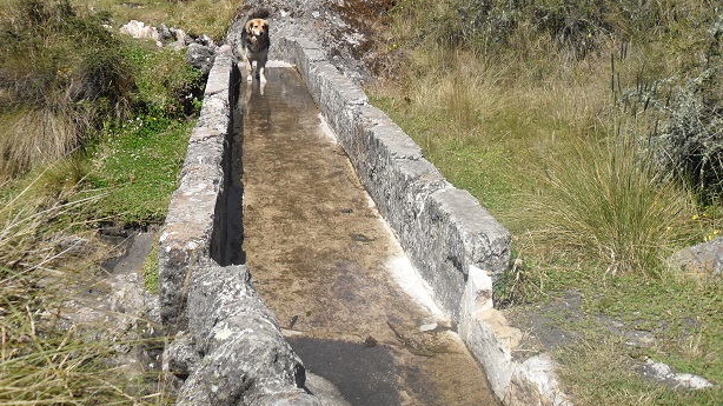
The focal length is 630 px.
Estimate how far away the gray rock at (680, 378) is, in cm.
230.1
